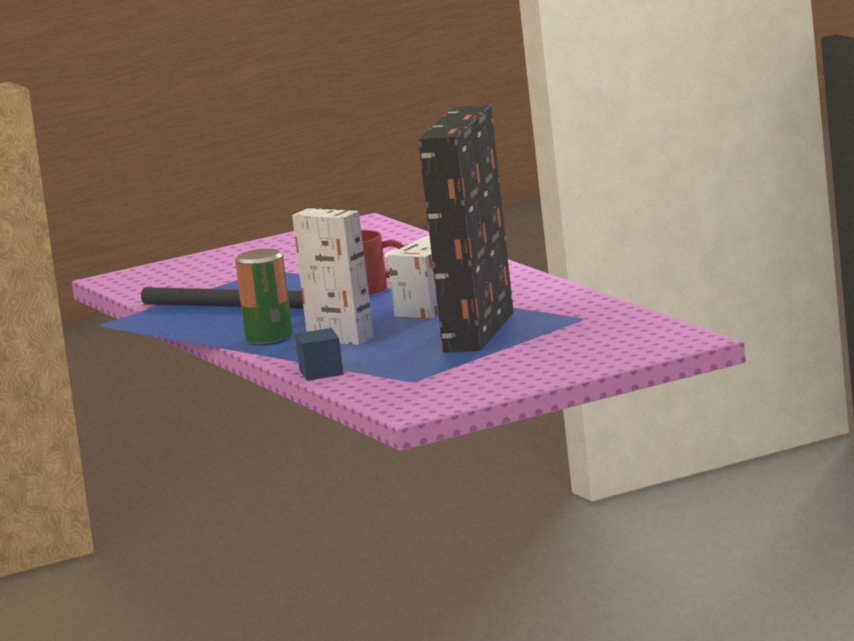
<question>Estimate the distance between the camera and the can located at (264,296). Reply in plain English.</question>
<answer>From the viewpoint of this photo, the can located at (264,296) is 5.28m away.</answer>
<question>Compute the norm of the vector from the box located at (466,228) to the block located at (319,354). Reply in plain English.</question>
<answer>The block located at (319,354) lies at a distance from the box located at (466,228) of about 0.26m.</answer>
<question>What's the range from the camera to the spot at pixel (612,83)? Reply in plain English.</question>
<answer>The spot at pixel (612,83) lies at roughly 6.72m from the camera.</answer>
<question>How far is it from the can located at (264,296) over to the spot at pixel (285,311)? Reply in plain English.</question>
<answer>The distance separating the can located at (264,296) and the spot at pixel (285,311) is roughly 0.04m.</answer>
